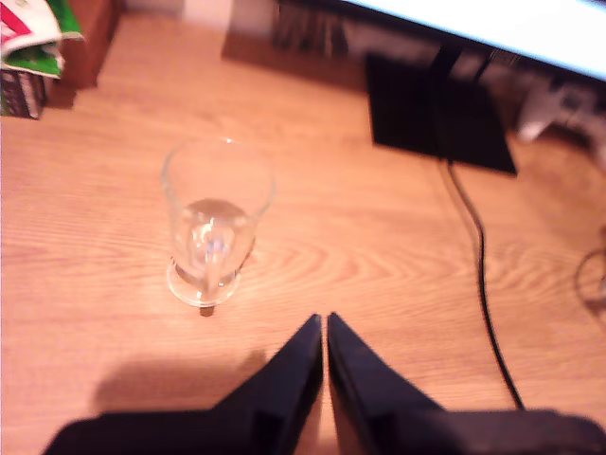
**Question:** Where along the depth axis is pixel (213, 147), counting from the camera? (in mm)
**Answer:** 254 millimetres.

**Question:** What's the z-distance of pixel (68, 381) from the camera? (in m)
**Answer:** 0.260 metres.

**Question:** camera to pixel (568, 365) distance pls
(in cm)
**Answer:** 37.5 centimetres.

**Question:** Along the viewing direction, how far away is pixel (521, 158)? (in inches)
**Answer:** 21.2 inches.

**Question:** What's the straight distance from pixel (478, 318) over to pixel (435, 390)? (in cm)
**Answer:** 8.5 centimetres.

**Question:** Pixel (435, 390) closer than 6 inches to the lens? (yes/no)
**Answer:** No.

